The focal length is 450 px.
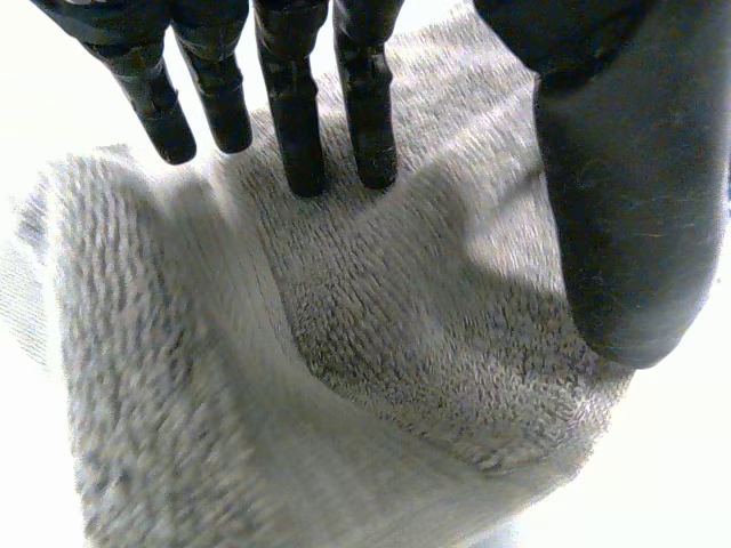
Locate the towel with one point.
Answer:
(377, 344)

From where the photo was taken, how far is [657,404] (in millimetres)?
198
